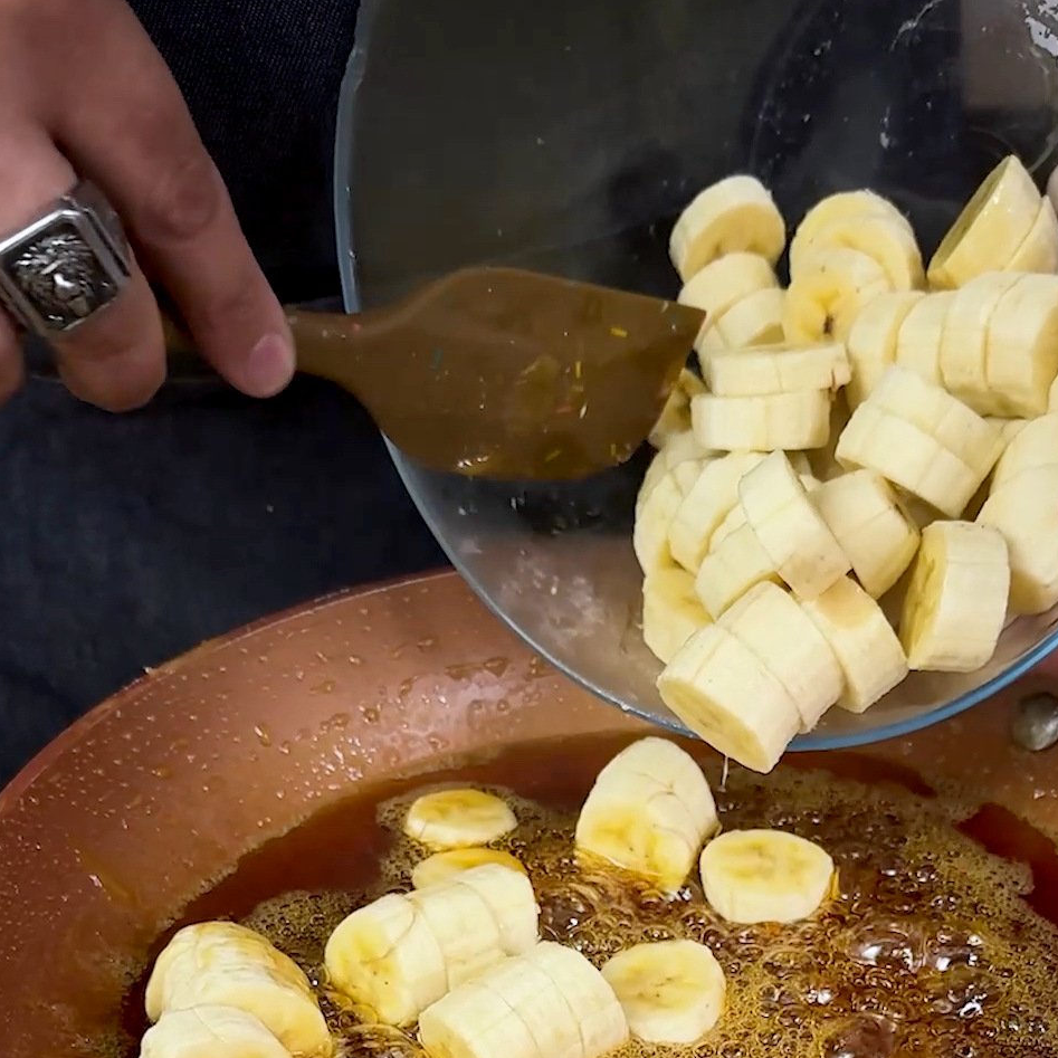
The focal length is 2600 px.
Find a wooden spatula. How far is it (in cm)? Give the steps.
Location: (506, 370)
Edges: (171, 344), (678, 374)
Span in the image = √((678 − 171)² + (374 − 344)²) = 508 px
Physical span ≈ 12.5 cm
Depth = focal length × physical span ÷ span in the image = 2600 × 12.5 ÷ 508 = 64.0 cm
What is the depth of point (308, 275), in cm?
79.1
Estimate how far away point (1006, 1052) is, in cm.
62.4
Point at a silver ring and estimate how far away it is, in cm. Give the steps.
Location: (58, 264)
Edges: (7, 310), (115, 215)
Span in the image = √((115 − 7)² + (310 − 215)²) = 144 px
Physical span ≈ 3.2 cm
Depth = focal length × physical span ÷ span in the image = 2600 × 3.2 ÷ 144 = 57.8 cm
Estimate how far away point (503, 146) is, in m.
0.65
